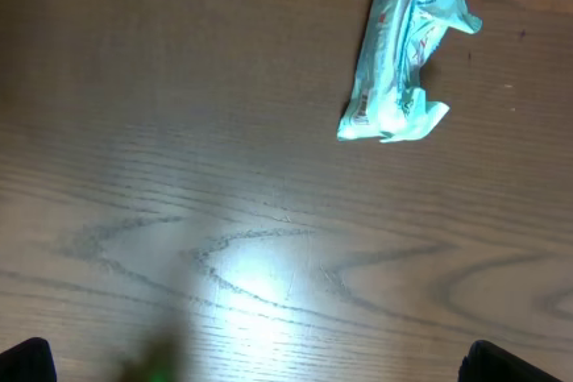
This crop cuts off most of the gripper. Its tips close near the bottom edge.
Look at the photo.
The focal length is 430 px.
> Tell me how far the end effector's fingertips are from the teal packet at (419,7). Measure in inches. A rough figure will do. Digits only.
9
